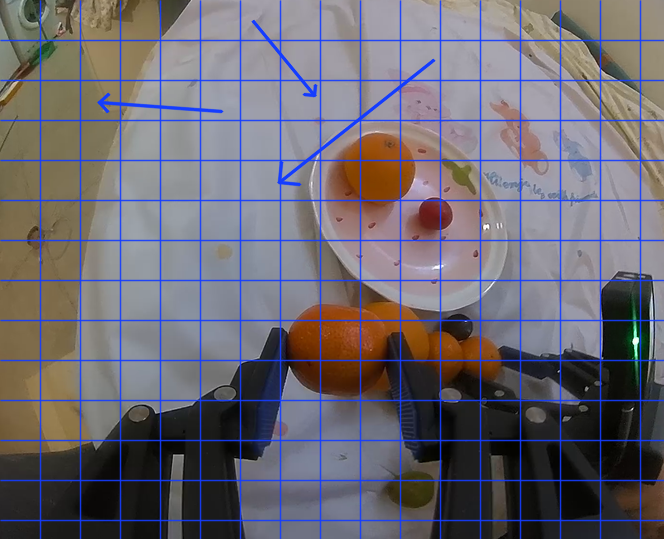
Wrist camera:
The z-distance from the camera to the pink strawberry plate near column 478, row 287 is 24 centimeters.
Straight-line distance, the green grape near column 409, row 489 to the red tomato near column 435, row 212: 23 centimeters.
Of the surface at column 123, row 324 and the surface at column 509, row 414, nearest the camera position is the surface at column 509, row 414.
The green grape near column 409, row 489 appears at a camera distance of 15 centimeters.
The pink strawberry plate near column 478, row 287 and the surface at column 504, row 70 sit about 51 centimeters from each other.
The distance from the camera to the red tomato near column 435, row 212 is 25 centimeters.
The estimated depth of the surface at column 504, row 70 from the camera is 43 centimeters.
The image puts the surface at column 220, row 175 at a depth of 21 centimeters.
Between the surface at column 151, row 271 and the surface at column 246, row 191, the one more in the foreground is the surface at column 151, row 271.
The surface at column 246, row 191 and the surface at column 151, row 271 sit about 10 centimeters from each other.
